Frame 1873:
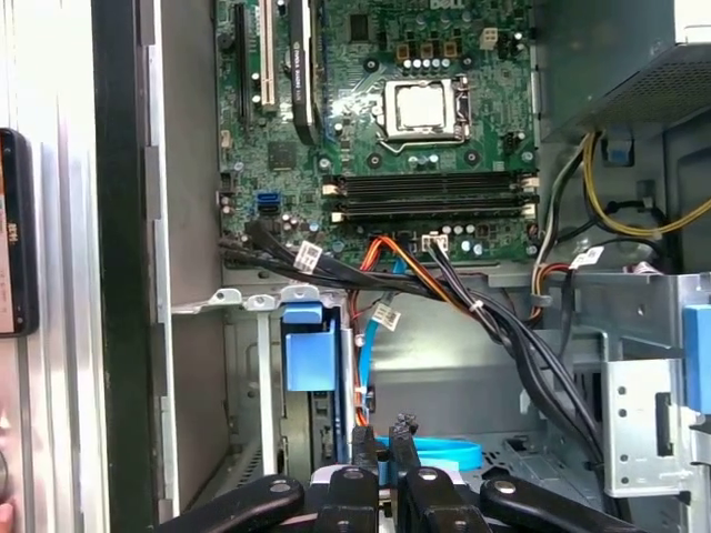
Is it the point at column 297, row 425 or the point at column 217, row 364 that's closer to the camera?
The point at column 297, row 425 is closer.
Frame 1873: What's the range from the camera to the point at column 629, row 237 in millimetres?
The point at column 629, row 237 sits about 303 mm away.
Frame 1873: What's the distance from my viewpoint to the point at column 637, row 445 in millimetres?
Estimated at 192 mm.
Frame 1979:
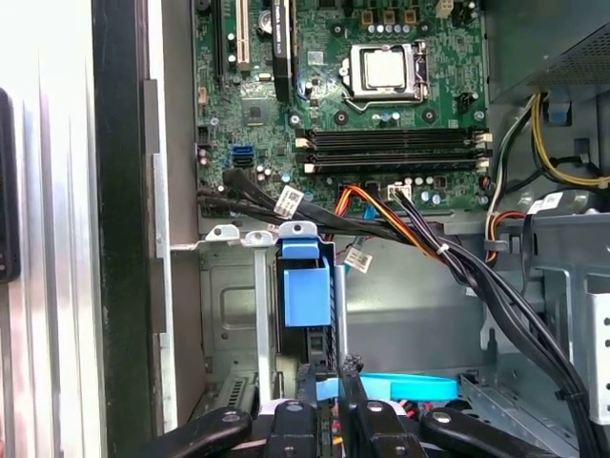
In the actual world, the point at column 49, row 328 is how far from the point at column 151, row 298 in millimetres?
approx 236 mm
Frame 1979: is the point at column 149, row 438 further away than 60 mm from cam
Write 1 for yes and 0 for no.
1
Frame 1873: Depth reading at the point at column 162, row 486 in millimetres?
Around 187 mm.
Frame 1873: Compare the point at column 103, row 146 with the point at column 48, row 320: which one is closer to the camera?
The point at column 103, row 146 is closer to the camera.
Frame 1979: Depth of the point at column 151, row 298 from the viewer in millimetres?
156 mm or so.
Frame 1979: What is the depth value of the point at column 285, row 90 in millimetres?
I'd say 267 mm.
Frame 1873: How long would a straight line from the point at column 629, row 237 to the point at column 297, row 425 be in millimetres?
Around 258 mm, point to point.
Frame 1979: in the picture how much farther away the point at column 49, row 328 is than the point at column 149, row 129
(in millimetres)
Just about 165 mm.
